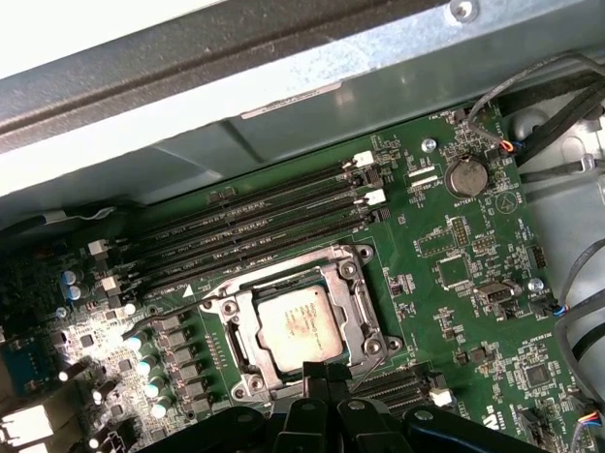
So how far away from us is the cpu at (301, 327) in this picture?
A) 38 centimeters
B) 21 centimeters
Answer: B) 21 centimeters
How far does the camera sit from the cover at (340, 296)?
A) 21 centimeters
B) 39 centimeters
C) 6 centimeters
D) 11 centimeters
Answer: A) 21 centimeters
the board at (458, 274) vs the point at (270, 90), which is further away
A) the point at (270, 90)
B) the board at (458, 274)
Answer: B) the board at (458, 274)
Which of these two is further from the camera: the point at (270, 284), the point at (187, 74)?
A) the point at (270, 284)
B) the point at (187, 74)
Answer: A) the point at (270, 284)
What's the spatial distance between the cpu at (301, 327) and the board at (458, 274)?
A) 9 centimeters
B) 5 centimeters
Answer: A) 9 centimeters
